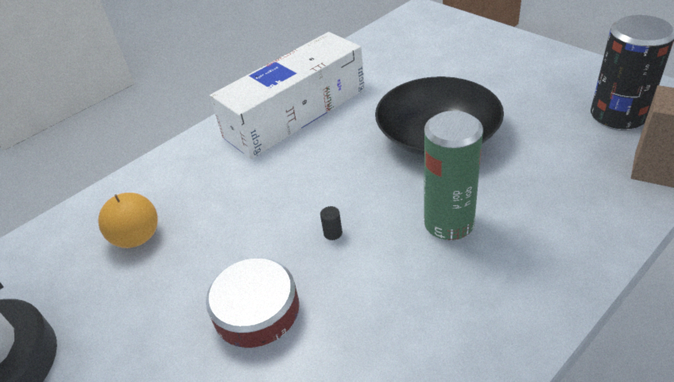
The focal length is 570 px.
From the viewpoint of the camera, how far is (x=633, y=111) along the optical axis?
0.67 metres

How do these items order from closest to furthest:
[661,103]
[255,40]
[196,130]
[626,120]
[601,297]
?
1. [601,297]
2. [661,103]
3. [626,120]
4. [196,130]
5. [255,40]

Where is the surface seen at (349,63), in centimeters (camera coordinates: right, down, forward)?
(1.7, -17.3, 76.6)

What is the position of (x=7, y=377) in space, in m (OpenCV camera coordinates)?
(-0.285, 0.162, 0.490)

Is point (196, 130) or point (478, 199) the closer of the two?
point (478, 199)

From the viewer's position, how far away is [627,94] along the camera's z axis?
2.146ft

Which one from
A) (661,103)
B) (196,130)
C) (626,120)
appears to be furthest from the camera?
(196,130)

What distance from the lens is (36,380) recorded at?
511mm

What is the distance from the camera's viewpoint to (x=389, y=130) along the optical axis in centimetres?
70.8

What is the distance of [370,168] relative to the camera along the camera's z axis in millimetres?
691

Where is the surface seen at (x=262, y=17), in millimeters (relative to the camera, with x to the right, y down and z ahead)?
(-335, -778, 2546)

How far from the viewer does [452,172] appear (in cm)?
52.4

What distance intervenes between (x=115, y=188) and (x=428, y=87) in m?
0.42

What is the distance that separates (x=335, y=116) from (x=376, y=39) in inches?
8.33

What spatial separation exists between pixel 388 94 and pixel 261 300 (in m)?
0.34

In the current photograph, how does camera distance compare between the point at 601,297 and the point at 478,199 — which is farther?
the point at 478,199

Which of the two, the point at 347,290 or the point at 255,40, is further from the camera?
the point at 255,40

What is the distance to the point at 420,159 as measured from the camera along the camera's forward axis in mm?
693

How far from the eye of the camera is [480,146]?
0.52m

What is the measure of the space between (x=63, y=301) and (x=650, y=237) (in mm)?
605

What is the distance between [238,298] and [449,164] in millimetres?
230

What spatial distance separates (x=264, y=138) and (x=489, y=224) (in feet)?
0.99

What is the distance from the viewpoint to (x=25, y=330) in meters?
0.53
